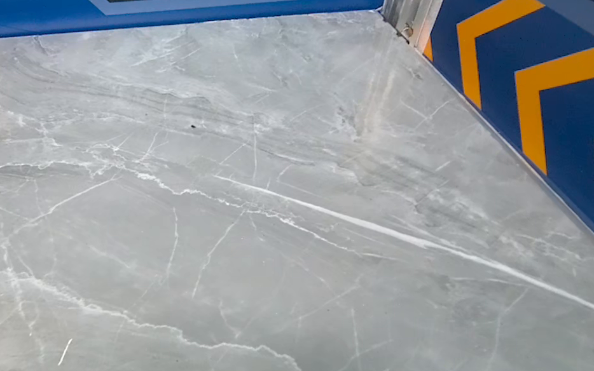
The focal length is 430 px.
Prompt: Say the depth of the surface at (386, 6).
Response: 0.506 m

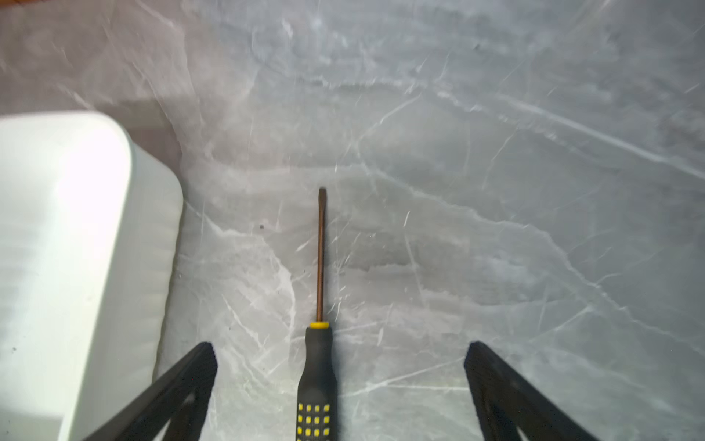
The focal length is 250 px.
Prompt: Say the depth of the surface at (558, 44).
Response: 0.213 m

